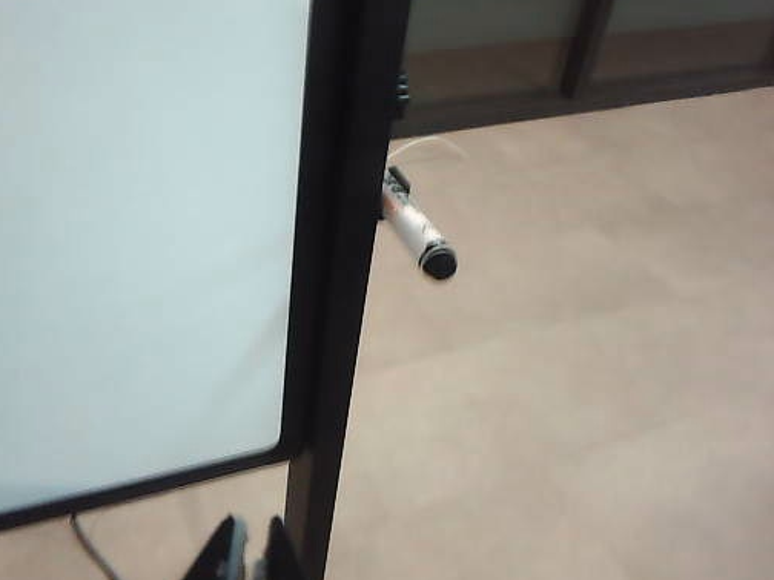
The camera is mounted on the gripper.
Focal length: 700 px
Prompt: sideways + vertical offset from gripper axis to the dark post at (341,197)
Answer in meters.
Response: 0.015 meters right; 0.060 meters down

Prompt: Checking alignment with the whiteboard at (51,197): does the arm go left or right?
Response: left

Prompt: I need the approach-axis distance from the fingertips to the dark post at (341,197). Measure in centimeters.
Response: 22.1 centimeters

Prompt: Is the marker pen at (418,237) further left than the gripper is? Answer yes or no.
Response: no

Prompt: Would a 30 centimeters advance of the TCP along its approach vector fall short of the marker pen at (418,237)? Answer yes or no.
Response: no

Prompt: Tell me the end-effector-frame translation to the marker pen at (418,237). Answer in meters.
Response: 0.048 meters right; 0.069 meters down; 0.201 meters forward

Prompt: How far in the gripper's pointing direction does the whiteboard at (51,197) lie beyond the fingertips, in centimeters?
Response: 18.8 centimeters

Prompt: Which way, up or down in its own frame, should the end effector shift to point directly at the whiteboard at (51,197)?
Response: down

